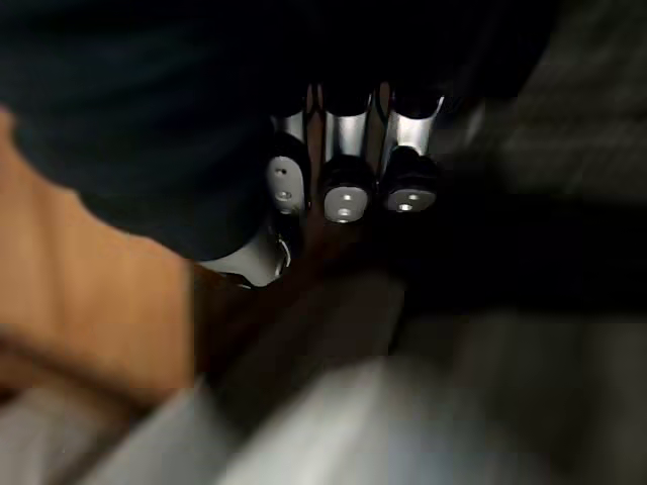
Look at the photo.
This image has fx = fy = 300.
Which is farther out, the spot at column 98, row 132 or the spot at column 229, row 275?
the spot at column 229, row 275
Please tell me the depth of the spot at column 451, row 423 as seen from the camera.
16.8 cm
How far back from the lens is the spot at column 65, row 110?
7.0 cm
